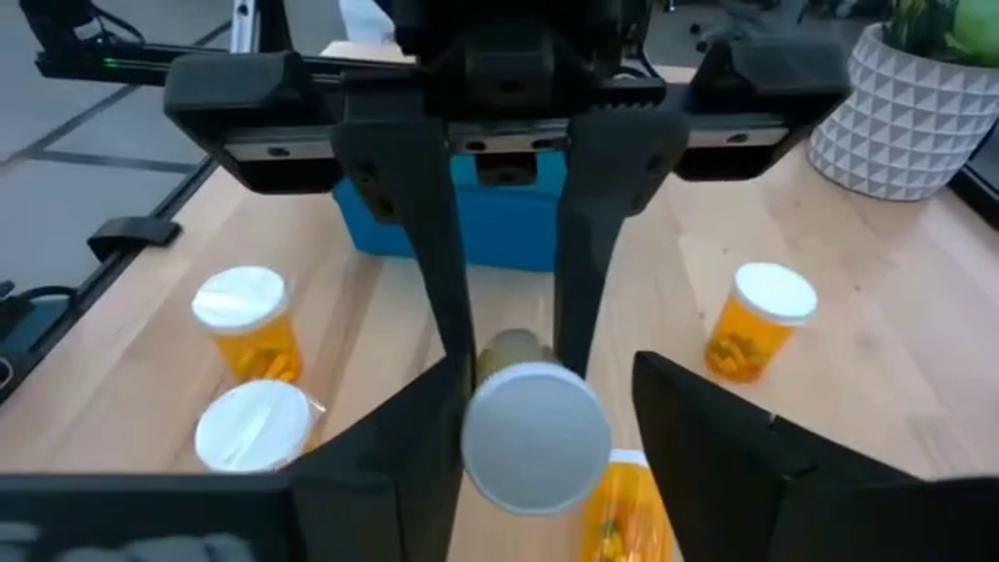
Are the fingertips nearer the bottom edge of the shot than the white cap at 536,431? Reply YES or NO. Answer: NO.
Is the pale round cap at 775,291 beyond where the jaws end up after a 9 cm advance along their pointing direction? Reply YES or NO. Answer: YES
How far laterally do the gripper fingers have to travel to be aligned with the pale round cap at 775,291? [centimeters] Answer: Probably 14.3 cm to the right.
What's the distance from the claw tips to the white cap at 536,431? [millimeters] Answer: It's 24 mm.
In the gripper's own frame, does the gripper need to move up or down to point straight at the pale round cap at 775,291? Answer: Move down.
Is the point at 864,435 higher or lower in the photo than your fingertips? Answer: In the photo, the point at 864,435 appears lower than the fingertips.
